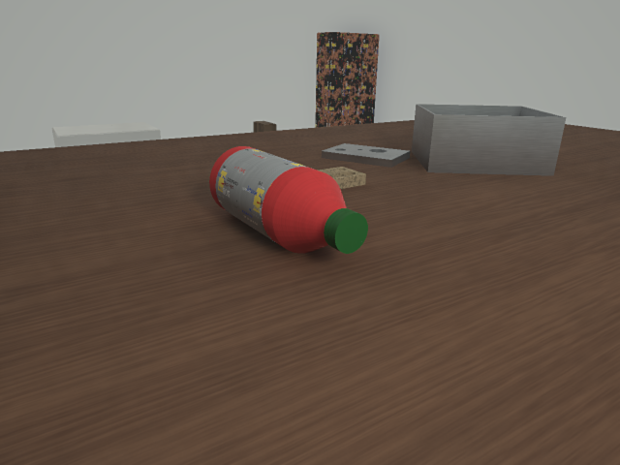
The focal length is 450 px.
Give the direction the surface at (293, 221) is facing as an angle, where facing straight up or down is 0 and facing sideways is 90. roughly 85 degrees
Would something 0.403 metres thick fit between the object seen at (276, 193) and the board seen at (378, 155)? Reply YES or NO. NO
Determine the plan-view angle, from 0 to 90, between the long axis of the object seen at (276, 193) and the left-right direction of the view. roughly 56 degrees
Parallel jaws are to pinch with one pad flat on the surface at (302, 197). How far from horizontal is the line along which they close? roughly 41 degrees
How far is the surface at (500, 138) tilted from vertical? roughly 0 degrees
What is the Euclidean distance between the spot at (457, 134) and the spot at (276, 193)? roughly 0.373 metres
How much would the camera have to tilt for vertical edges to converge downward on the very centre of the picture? roughly 69 degrees
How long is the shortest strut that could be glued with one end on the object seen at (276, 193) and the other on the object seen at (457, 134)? roughly 0.267 metres
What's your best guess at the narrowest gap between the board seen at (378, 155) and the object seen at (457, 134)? roughly 0.011 metres
